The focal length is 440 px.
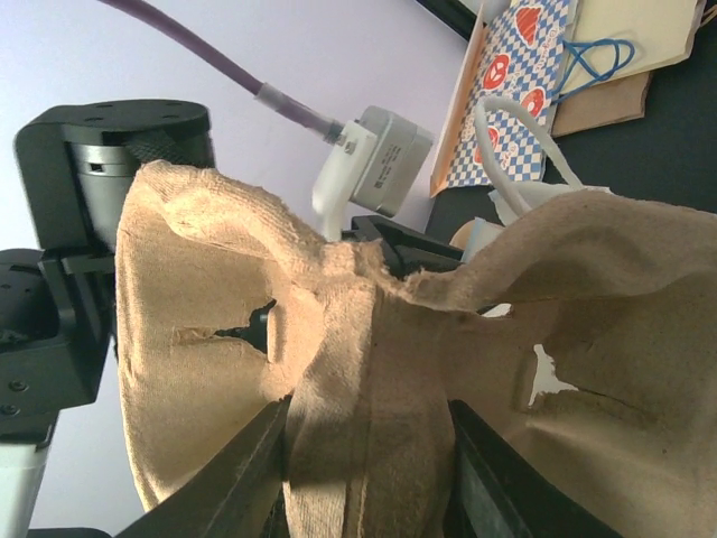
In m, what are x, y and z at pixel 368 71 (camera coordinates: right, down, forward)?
(0.023, -0.324, 0.711)

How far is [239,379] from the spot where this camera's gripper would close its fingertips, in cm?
5.9

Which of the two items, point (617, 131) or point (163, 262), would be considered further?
point (617, 131)

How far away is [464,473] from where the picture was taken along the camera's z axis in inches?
2.90

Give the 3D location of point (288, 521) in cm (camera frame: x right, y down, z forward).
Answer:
(-1.2, 4.6, 8.0)

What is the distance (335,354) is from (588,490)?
0.294 feet

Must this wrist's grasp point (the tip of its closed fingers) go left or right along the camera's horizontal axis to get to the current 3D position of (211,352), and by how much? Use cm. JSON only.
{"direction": "left", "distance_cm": 4.8}

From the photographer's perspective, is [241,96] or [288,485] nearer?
[288,485]

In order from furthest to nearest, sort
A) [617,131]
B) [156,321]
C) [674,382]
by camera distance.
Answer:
[617,131], [156,321], [674,382]

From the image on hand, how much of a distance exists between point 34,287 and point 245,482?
18.5cm

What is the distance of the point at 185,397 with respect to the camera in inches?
5.36

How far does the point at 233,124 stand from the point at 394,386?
0.619 metres

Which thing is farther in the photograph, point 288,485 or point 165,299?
point 165,299

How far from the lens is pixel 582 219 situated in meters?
0.077

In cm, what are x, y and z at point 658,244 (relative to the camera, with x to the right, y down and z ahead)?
(6.1, -0.5, 8.6)

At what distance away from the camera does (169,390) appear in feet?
0.442

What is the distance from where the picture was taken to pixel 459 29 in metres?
0.775

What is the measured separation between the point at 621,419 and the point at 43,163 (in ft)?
0.698

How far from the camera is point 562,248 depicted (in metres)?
0.081

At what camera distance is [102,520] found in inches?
25.51

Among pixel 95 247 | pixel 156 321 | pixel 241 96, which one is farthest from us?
pixel 241 96

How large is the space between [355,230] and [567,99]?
17.35 inches

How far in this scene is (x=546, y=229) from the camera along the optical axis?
0.251 feet

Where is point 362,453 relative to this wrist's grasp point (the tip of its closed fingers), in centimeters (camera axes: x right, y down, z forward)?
(-0.1, -0.2, -2.0)

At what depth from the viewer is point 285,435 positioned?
3.32 inches

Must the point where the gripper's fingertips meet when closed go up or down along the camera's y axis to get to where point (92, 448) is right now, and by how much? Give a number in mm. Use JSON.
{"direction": "down", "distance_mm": 225}

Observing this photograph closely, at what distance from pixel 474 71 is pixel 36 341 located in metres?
0.690
